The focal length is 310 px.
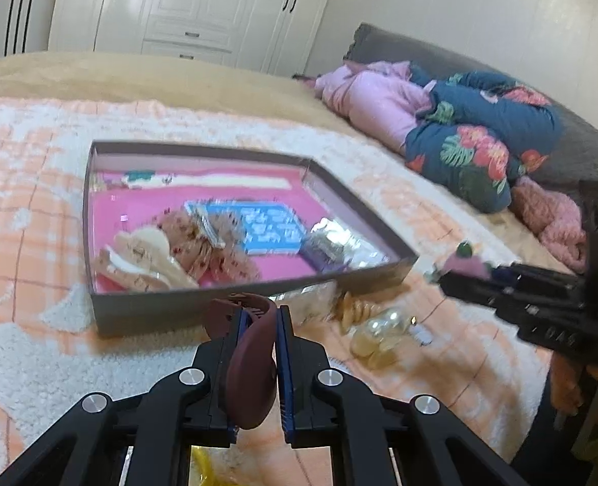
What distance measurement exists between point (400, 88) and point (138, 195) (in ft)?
3.194

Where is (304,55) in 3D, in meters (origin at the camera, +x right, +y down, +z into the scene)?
(0.109, -1.851, 2.728)

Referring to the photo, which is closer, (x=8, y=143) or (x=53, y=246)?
(x=53, y=246)

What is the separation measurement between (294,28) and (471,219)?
8.923 ft

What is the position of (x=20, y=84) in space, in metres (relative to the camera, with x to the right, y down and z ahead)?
(-0.651, -0.389, 0.454)

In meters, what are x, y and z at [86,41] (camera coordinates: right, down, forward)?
(-1.569, -1.581, 1.632)

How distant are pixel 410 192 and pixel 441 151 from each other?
0.271m

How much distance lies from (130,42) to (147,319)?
2638 mm

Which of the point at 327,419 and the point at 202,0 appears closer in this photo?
the point at 327,419

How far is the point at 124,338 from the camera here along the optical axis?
16.5 centimetres

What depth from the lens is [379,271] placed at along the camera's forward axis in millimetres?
279

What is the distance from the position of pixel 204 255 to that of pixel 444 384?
0.221 m

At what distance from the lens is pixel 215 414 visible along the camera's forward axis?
6.4cm

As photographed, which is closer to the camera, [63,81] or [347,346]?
[347,346]

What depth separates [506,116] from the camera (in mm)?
744

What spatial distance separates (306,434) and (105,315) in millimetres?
142

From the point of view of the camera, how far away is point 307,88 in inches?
66.37

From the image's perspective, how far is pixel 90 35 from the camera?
1.621 meters

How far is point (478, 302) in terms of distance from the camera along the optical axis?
0.180 metres

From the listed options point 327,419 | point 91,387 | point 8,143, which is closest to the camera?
point 327,419

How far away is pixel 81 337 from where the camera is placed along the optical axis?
151mm

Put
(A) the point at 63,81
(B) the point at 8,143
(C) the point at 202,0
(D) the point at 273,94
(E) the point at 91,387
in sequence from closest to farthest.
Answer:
(E) the point at 91,387
(B) the point at 8,143
(A) the point at 63,81
(D) the point at 273,94
(C) the point at 202,0

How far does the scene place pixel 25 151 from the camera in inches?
10.43
